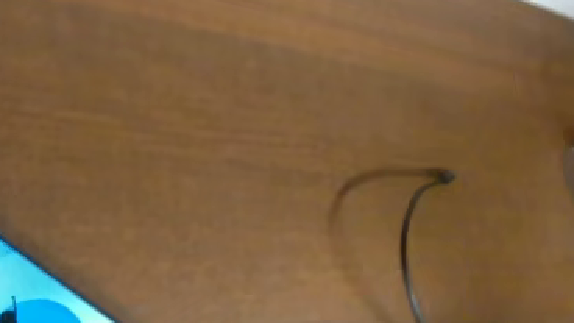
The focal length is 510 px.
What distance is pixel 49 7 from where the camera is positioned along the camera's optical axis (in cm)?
33.6

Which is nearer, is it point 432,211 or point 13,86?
point 13,86

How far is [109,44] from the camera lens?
1.150 feet

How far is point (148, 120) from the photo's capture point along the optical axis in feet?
1.141

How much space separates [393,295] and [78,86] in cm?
28.4

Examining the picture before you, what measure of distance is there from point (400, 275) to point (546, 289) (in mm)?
193

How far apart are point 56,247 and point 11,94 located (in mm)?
99

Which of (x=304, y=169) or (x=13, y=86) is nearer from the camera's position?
(x=13, y=86)

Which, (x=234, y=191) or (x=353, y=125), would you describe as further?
(x=353, y=125)

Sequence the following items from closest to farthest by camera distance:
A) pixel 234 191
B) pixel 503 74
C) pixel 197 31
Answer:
pixel 234 191
pixel 197 31
pixel 503 74

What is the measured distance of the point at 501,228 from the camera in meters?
0.501

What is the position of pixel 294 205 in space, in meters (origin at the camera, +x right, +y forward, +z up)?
(0.005, 0.386, -0.033)

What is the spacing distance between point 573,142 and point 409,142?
0.889ft

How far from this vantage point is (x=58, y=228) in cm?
29.5

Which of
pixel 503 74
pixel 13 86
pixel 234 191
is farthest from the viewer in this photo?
pixel 503 74

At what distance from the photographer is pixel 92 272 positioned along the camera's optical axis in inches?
11.69

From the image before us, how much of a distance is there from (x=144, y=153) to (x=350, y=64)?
215mm

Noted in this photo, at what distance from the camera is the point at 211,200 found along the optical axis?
35.2 centimetres

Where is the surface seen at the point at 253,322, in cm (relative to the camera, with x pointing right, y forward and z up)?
(-2.3, 33.9, -10.9)

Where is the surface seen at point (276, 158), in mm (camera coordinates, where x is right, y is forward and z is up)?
(-8, 392, 2)

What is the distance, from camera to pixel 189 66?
378 mm

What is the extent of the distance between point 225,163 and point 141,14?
0.125 meters

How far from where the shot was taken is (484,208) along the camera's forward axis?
1.630 feet
